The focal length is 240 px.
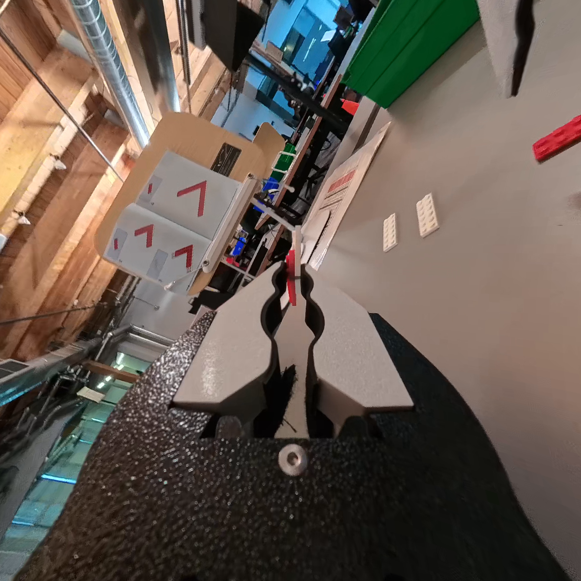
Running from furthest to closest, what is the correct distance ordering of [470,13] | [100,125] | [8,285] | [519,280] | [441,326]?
[100,125] > [8,285] > [470,13] > [441,326] > [519,280]

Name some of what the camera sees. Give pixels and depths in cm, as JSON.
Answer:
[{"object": "loose red plate", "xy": [558, 143], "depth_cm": 14.7}, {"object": "white printed sheet", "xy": [341, 195], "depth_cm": 47.7}, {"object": "thin red-and-white plate assembly", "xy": [293, 277], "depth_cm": 14.0}, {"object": "open instruction booklet", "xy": [176, 217], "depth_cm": 47.0}]

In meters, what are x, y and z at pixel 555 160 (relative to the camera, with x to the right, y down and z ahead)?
(0.160, -0.078, 0.147)

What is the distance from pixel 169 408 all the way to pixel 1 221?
3975 millimetres

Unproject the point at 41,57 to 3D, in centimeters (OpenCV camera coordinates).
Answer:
(-260.8, -243.7, 254.8)

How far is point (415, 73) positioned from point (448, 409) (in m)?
0.529

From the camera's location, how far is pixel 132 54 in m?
2.880

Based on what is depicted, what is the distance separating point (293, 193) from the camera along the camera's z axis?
185.9 cm

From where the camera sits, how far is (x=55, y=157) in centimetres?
317.9

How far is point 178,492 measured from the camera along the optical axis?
1.77 inches

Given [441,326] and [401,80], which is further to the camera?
[401,80]

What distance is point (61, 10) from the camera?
239.3 cm

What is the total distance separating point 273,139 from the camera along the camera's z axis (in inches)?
72.87

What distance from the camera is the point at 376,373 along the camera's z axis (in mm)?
72

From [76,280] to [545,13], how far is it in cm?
625.8

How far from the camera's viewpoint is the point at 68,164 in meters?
3.568

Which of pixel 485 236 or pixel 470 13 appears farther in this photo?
pixel 470 13

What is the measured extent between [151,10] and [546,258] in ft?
13.084
